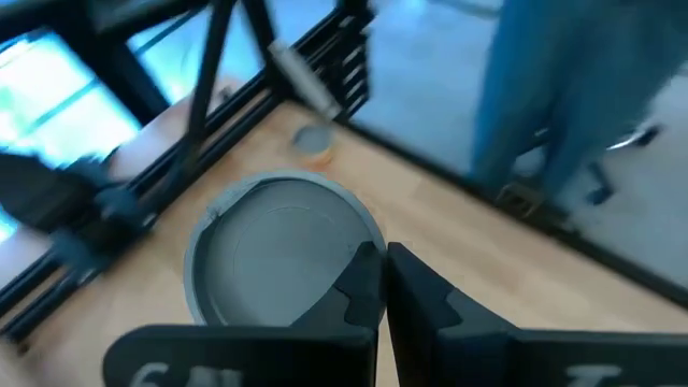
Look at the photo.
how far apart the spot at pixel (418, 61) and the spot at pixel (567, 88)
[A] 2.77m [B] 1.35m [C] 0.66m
B
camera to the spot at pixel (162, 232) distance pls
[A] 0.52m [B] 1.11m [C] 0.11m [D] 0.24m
A
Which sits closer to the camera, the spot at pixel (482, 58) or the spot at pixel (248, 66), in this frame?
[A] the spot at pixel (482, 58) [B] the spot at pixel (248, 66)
B
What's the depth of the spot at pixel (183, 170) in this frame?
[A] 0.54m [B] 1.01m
A
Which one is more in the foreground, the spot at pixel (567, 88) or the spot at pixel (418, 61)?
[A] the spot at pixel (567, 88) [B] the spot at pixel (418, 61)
A
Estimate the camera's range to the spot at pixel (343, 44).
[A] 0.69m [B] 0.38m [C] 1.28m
A
